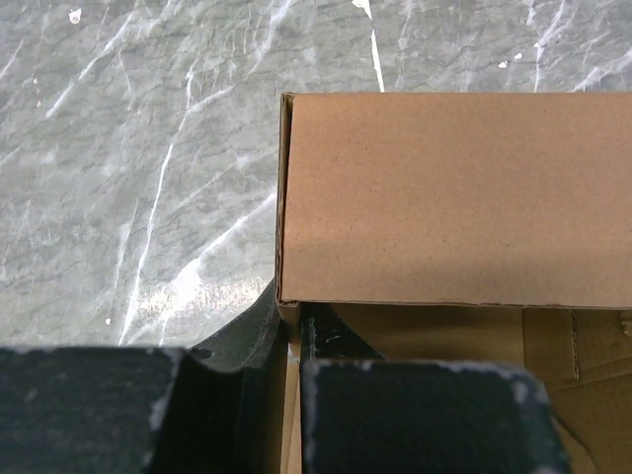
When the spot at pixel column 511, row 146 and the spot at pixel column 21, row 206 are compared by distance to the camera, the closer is the spot at pixel column 511, row 146.
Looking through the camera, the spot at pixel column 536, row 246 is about 9 cm away.
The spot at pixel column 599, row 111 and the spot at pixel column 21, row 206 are 26 cm apart.
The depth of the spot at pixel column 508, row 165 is 9 cm.
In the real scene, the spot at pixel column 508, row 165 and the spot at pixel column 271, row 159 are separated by 14 cm, point to point.
